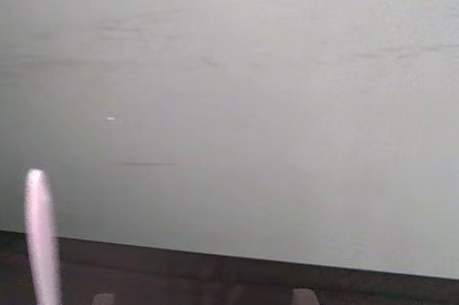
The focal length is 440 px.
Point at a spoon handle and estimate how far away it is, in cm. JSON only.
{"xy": [43, 254], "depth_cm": 20.5}
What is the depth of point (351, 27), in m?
0.617
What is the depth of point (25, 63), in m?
0.805
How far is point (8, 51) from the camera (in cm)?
80.5
